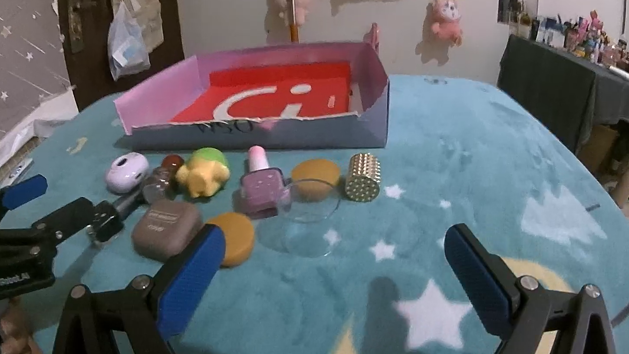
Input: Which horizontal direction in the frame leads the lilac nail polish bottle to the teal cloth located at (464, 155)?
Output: right
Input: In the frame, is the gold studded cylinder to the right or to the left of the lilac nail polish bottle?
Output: right
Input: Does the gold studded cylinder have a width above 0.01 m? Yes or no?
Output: Yes.
